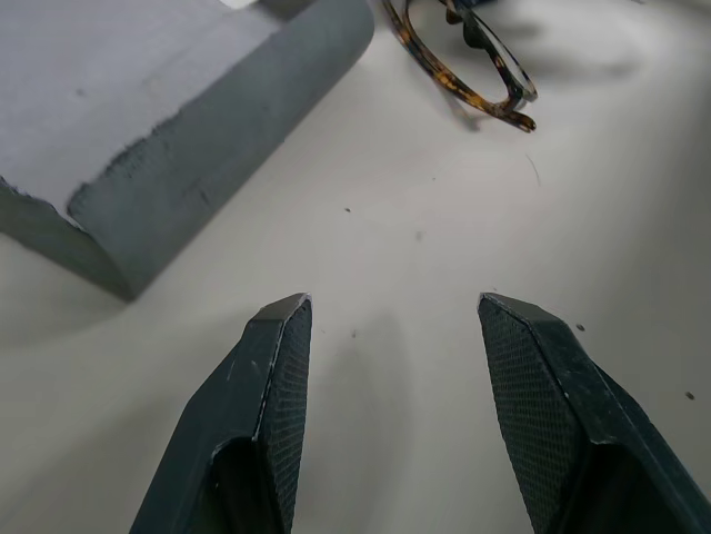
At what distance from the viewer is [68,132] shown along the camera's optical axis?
163 mm

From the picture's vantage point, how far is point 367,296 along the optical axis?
140mm

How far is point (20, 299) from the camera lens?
0.126 m

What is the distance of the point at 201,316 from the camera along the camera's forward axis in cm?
13.1

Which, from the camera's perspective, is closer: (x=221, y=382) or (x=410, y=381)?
(x=221, y=382)

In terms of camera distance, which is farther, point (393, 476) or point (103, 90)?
point (103, 90)

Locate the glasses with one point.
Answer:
(479, 66)

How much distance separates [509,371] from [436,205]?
0.093m

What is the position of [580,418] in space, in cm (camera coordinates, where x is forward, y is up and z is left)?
(6.1, -2.1, -3.1)

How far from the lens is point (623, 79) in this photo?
229 millimetres

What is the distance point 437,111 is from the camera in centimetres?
19.6

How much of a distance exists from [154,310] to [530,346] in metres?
0.105

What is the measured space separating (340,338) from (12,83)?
0.550 feet

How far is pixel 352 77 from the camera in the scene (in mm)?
202

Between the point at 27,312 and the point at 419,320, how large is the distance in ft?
0.378

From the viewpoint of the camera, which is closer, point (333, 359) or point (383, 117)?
point (333, 359)

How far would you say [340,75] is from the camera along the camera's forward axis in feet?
0.625

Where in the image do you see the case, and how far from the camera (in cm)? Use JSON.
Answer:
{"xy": [210, 146], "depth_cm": 13.3}

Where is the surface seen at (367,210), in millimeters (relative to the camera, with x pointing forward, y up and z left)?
(161, 21, -4)
